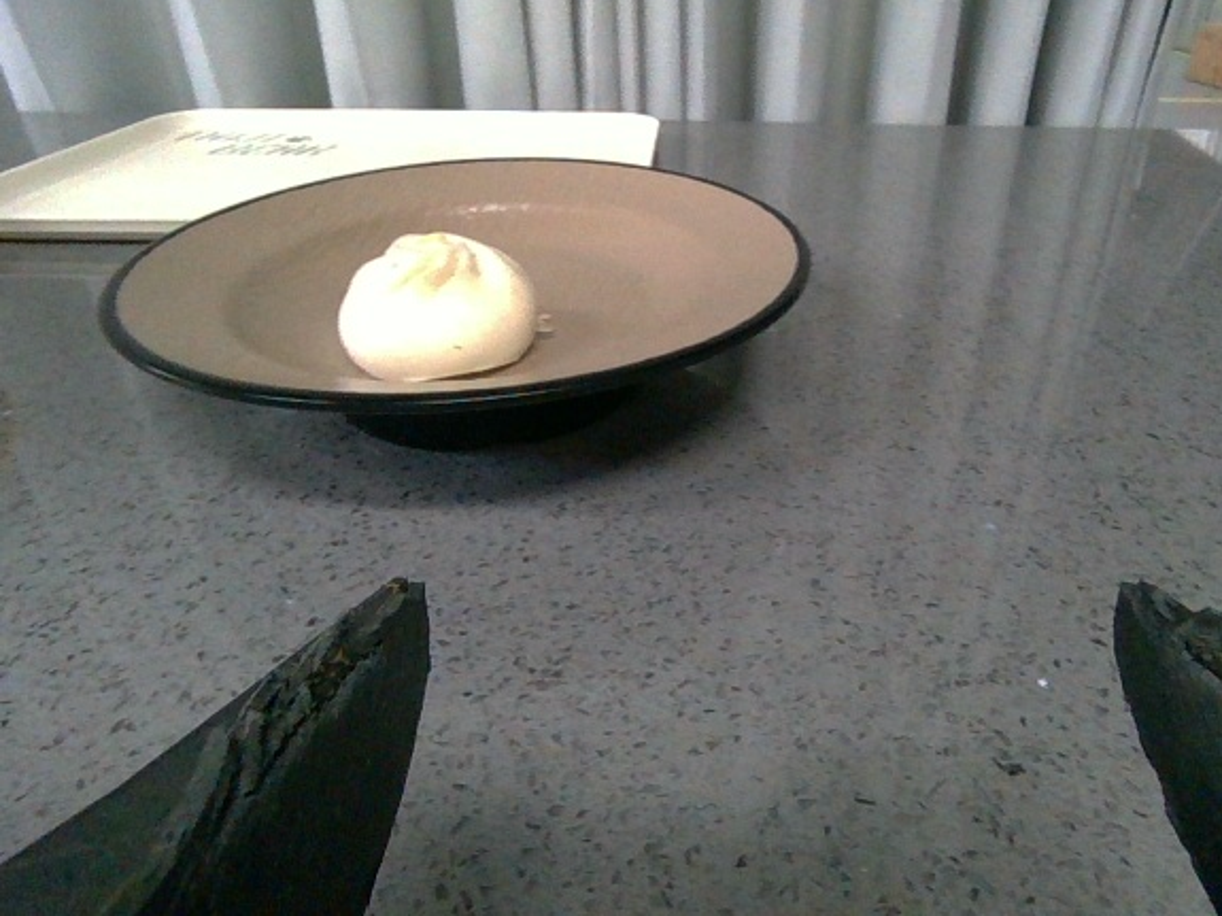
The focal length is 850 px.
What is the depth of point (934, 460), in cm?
26.2
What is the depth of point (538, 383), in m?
0.20
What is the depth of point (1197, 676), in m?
0.09
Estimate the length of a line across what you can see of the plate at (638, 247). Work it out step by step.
True size ≈ 19.5 cm
Edge pixels: (106, 333), (805, 280)
Apparent size = √((805 − 106)² + (333 − 280)²) = 701 px
